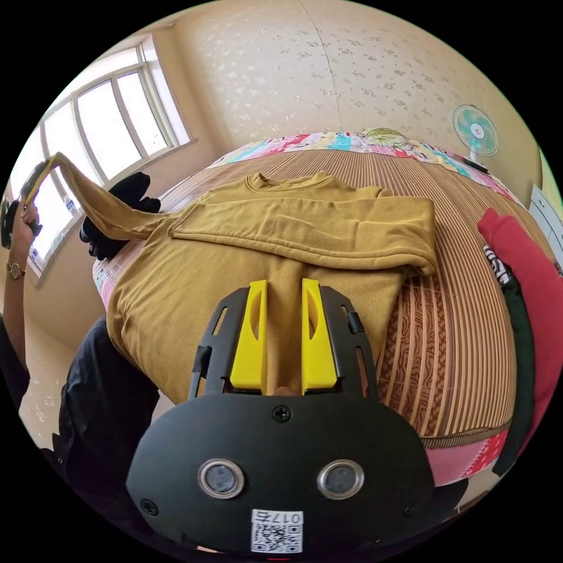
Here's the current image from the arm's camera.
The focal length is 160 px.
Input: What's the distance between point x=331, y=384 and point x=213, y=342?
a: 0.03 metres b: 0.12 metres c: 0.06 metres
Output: c: 0.06 metres
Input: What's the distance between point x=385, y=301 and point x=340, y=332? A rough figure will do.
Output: 0.07 metres
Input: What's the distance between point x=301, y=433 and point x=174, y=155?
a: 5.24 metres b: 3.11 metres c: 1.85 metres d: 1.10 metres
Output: c: 1.85 metres
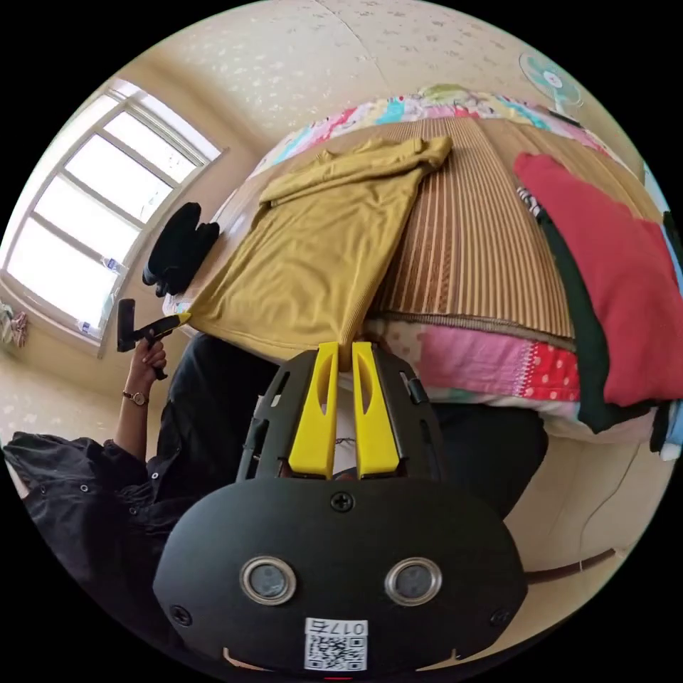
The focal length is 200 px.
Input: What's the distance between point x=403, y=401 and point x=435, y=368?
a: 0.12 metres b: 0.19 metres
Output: a: 0.12 metres
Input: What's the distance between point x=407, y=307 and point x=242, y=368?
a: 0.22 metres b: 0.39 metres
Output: b: 0.39 metres
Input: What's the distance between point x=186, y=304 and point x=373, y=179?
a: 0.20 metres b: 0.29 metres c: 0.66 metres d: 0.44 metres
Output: c: 0.66 metres
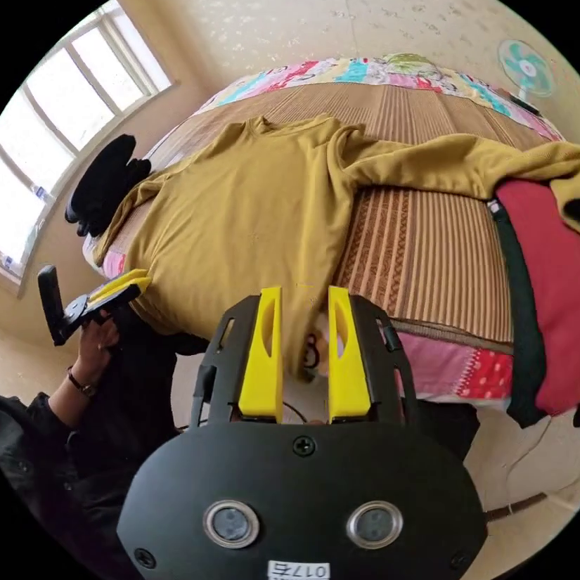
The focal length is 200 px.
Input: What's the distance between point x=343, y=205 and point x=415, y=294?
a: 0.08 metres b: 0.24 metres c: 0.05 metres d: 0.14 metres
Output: d: 0.14 metres
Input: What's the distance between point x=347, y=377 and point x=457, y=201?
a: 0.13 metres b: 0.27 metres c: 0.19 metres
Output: b: 0.27 metres
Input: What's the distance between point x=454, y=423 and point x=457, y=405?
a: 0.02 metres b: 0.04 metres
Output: a: 0.02 metres
